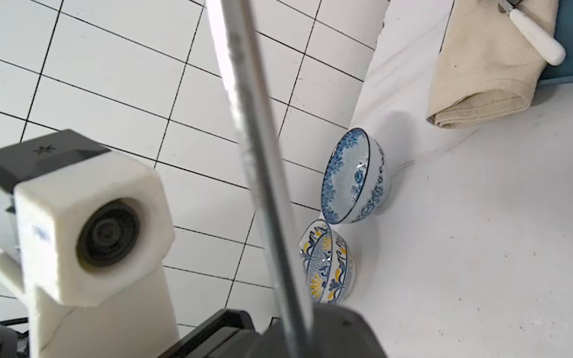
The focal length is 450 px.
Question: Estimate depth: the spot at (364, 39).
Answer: 769mm

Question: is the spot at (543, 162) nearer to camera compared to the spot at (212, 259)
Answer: Yes

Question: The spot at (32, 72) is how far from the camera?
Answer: 656mm

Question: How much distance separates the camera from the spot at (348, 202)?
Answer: 583mm

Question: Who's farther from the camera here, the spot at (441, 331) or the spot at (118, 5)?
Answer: The spot at (118, 5)

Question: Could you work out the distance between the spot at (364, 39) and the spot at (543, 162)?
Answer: 475mm

